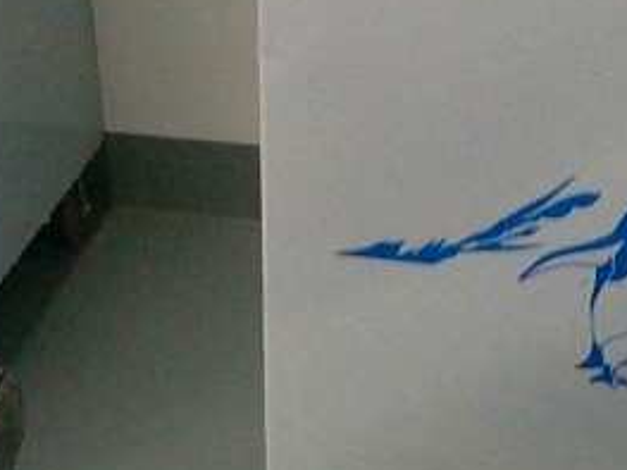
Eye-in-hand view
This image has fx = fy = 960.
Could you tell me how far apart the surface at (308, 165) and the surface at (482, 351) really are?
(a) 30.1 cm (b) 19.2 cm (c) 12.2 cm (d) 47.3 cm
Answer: c
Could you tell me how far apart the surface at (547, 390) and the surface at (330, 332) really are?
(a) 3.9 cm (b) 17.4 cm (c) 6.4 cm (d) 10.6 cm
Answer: d
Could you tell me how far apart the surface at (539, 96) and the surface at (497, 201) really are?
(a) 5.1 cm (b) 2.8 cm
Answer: a
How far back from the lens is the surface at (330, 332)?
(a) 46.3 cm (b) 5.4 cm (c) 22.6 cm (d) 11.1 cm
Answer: a
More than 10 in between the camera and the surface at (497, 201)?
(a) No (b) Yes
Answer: b
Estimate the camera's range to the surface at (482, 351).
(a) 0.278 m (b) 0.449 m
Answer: b
